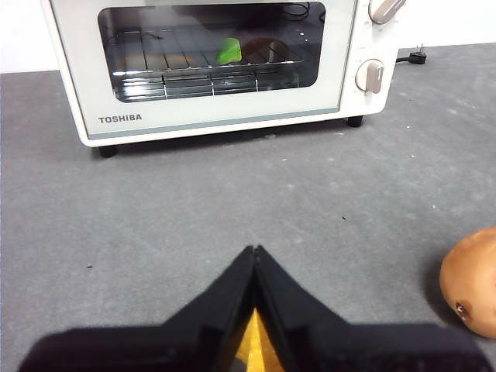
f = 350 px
**Question:** Based on the wrist camera, what up or down move of the end effector aligns it with the tan potato near x=474, y=280? Give it in cm.
**Answer:** Down 5.7 centimeters

**Question:** Starting from the current fingertip position, how should the arm move in the gripper frame to reach the oven near x=74, y=85? Give it in cm.
**Answer:** Left 17.1 centimeters, up 4.3 centimeters, forward 24.1 centimeters

**Question:** Give me the depth of the tan potato near x=474, y=280. Give it in cm.
**Answer:** 21.4 centimeters

**Question:** To get my fingers lined up with the tan potato near x=474, y=280, which way and how far do I move sideways? Give it in cm.
**Answer:** Right 13.3 centimeters

